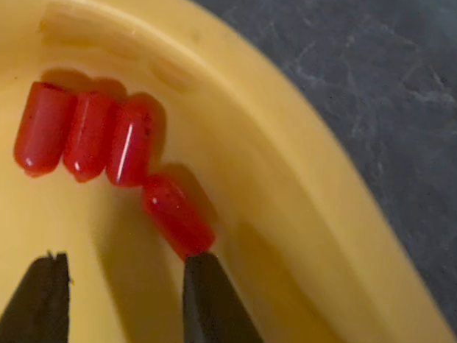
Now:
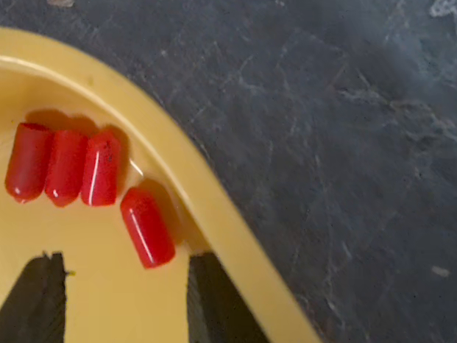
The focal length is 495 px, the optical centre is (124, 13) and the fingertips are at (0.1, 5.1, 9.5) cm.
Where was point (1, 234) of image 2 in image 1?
out of view
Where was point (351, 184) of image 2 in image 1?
[415, 196]
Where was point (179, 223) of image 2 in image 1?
[217, 216]
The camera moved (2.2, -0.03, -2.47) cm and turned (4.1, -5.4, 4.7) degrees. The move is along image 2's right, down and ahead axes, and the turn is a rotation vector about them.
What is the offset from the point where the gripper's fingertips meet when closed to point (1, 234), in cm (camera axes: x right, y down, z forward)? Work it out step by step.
Same point in image 1: out of view, so can't triangulate
Depth by eye ≈ 13.6 cm
Right of the camera ≈ -3.4 cm
Down from the camera ≈ 5.7 cm
Offset = (right, down, depth) - fingertips = (-3.4, 5.7, 13.6) - (0.1, 5.1, 9.5) = (-3.5, 0.6, 4.1) cm
Would the fingertips close on that exact spot? no
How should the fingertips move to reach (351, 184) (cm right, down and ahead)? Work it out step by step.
Same point in image 1: (415, 196)
Lens distortion: small
Without the rotation = (415, 196) rotated by (-4.1, 5.4, -4.7) degrees = (509, 222)
Parallax in x = 509 - 351 = 158 px
Pixels from centre = 509 - 124 = 385 px
Depth = (focal length · move right - pixels from centre · move ahead) / parallax = (495 · 2.2 - 385 · (-2.47)) / 158 = (1089 - (-950.95)) / 158 = 2039.95 / 158 = 12.9 cm
Right of the camera ≈ 5.9 cm
Down from the camera ≈ 4.2 cm
Offset = (right, down, depth) - fingertips = (5.9, 4.2, 12.9) - (0.1, 5.1, 9.5) = (5.8, -0.9, 3.4) cm
Would the fingertips close on that exact spot? no
